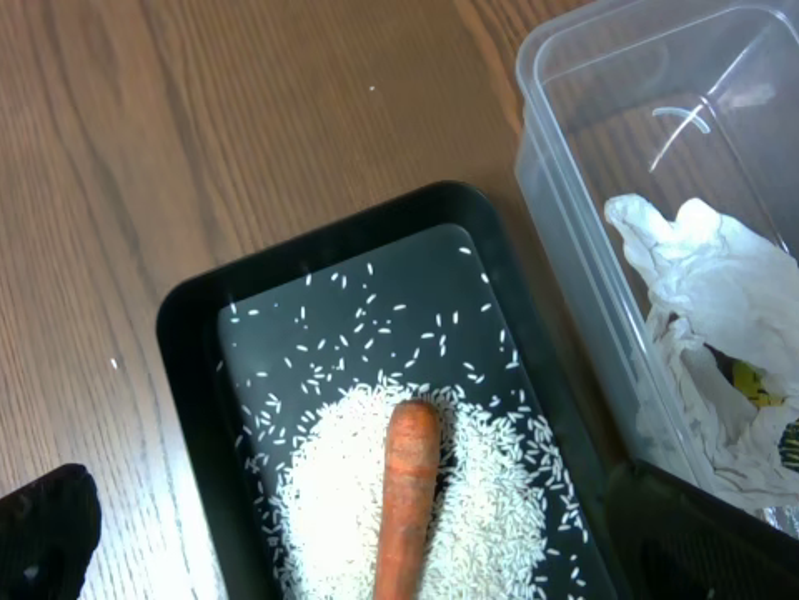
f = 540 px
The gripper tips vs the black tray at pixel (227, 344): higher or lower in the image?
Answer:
lower
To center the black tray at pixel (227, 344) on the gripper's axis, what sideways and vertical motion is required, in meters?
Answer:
0.070 to the left / 0.091 down
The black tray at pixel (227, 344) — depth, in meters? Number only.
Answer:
0.318
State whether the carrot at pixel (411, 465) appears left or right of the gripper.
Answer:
right
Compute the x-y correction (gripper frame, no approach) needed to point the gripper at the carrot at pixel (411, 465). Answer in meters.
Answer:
0.032 to the right / 0.117 down
